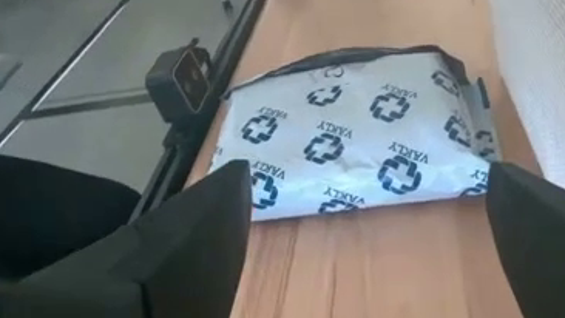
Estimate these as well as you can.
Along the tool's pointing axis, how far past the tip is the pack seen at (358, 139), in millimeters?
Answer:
174 millimeters.
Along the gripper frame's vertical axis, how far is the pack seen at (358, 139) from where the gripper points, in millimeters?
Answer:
Down 67 millimeters.
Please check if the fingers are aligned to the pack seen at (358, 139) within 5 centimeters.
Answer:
No.
